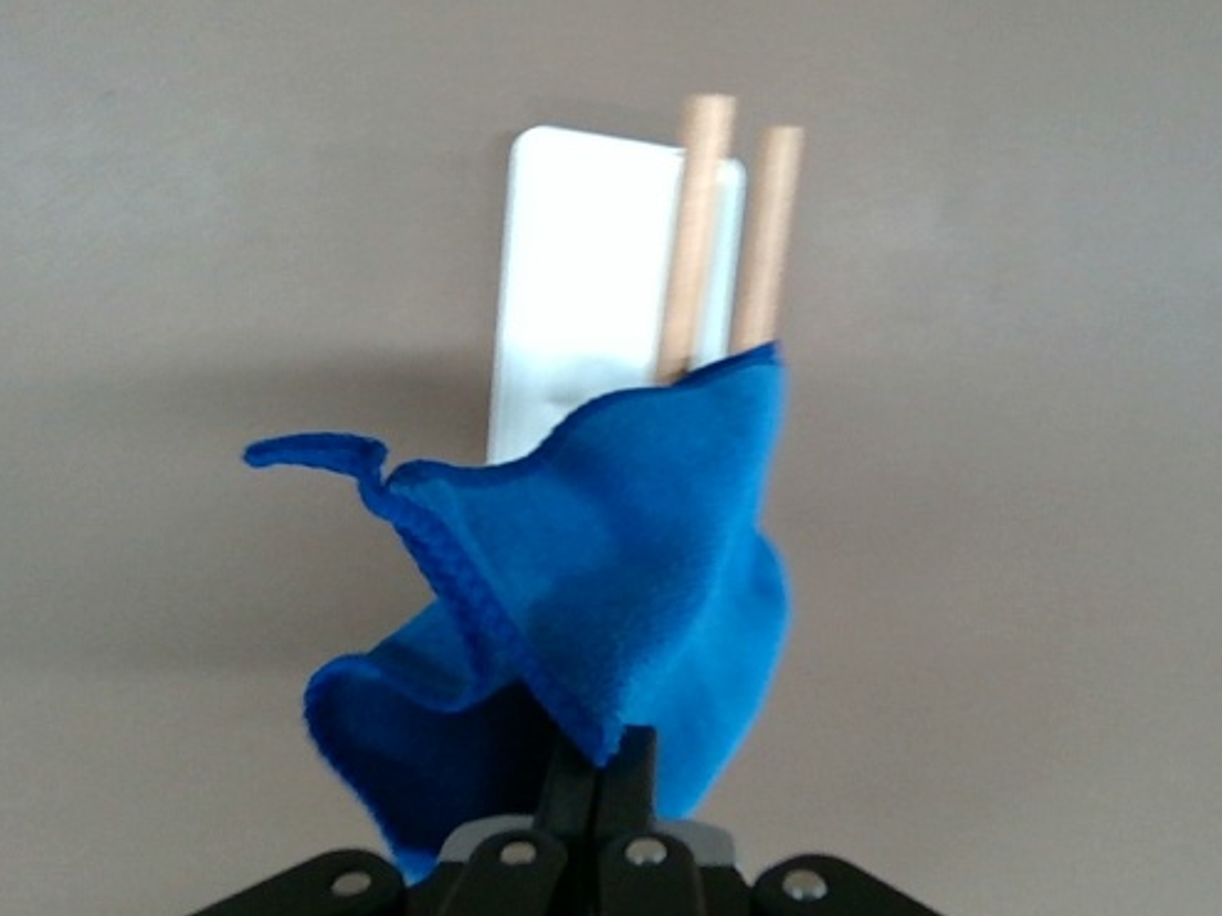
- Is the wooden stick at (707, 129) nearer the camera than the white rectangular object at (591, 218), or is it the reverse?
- the wooden stick
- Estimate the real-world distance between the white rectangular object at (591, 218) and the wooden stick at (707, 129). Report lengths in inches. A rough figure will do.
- The distance is about 5 in.
